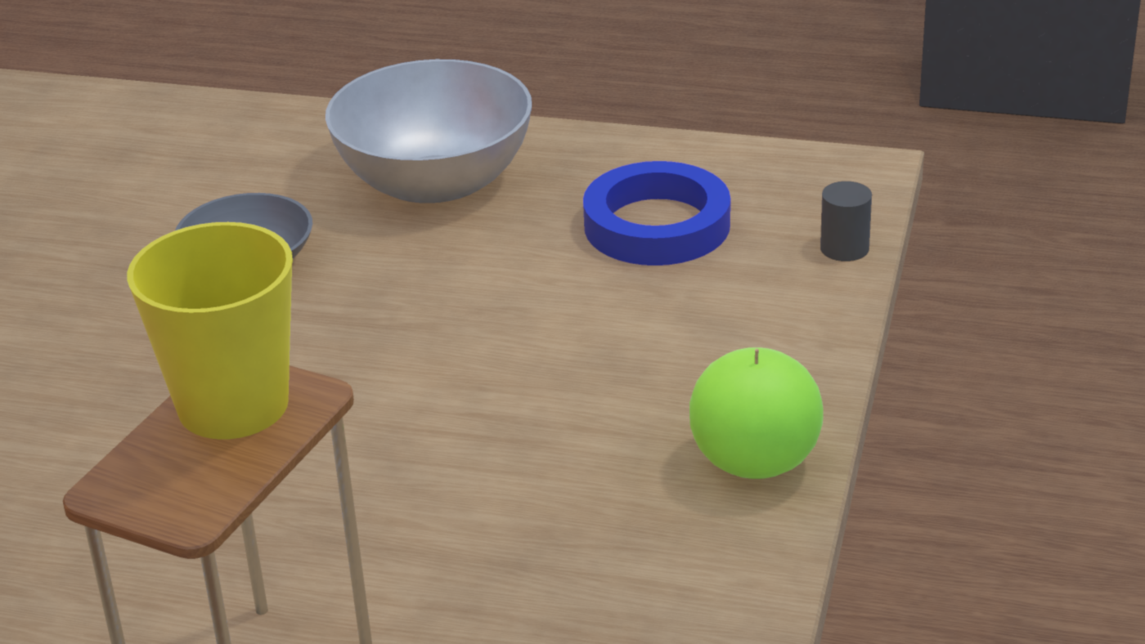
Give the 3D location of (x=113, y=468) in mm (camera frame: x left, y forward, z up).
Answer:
(234, 1056, -75)

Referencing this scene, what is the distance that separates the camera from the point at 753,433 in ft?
4.152

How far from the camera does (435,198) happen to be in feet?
5.162

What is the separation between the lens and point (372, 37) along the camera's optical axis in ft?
11.213

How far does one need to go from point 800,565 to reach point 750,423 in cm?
9.1

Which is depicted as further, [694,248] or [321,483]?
[694,248]

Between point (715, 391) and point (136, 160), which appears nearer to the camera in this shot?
point (715, 391)

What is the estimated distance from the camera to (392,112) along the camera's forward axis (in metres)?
1.661

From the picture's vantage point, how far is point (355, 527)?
3.770ft

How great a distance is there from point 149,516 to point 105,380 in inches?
16.71

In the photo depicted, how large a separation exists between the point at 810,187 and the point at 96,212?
21.81 inches

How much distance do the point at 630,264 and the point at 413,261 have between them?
0.528 feet

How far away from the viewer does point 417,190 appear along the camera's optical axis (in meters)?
1.560

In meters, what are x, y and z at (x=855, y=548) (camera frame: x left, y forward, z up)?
(-0.317, 2.331, -0.255)

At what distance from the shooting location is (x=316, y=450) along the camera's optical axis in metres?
1.355

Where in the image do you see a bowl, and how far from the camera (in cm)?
(430, 127), 166.8 cm

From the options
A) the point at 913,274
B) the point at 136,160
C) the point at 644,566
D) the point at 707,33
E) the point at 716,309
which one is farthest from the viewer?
the point at 707,33

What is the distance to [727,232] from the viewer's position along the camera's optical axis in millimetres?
1546
